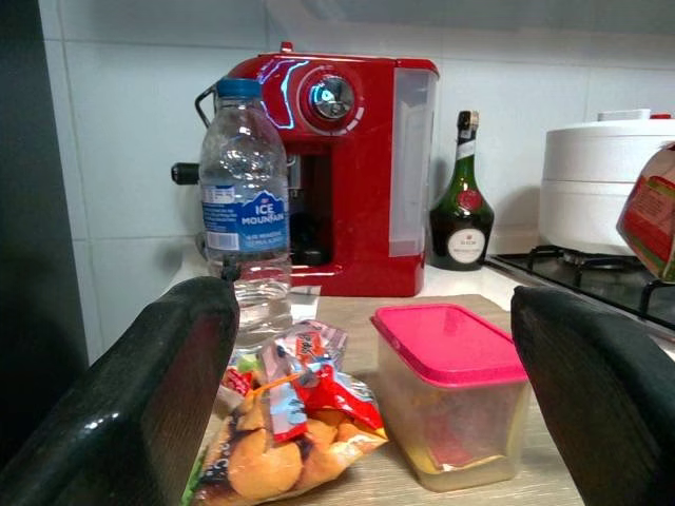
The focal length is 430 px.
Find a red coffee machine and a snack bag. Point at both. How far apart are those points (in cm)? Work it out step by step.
Red coffee machine: pixel (352, 116), depth ≈ 46.7 cm
Snack bag: pixel (306, 421), depth ≈ 19.6 cm
Offset across the image ≈ 23.0 cm
Depth offset = 46.7 − 19.6 = 27.1 cm
Total distance = √(offset across the image² + depth offset²) = √(23.0² + 27.1²) = 35.5 cm
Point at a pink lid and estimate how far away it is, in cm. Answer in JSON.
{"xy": [446, 343], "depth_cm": 22.7}
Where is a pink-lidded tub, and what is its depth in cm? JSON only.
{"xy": [454, 385], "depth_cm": 19.3}
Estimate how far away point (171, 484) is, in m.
0.068
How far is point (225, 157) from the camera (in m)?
0.280
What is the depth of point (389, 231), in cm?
50.8
